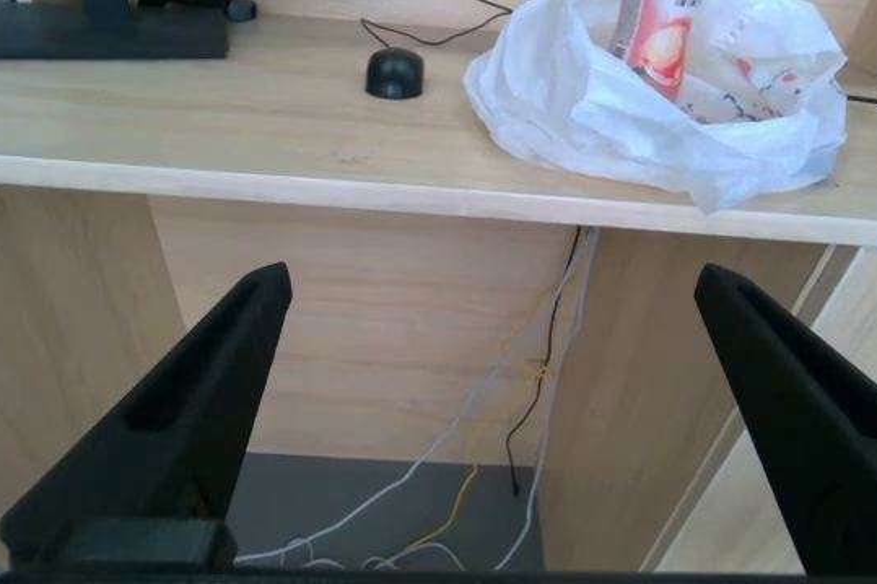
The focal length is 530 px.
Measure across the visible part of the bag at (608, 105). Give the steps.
True size ≈ 28.3 cm
Opposite edges: (474, 105), (845, 105)
Size in the image = 845 − 474 = 371 px
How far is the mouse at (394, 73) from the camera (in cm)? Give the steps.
True size ≈ 4.8 cm
Opposite edges: (366, 73), (422, 73)
Size in the image = 422 − 366 = 56 px
Distance from the camera = focal length × true size ÷ size in the image = 530 × 4.8 ÷ 56 = 45.4 cm
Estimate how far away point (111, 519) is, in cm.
6.6
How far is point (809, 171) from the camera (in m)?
0.362
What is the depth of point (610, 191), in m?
0.327
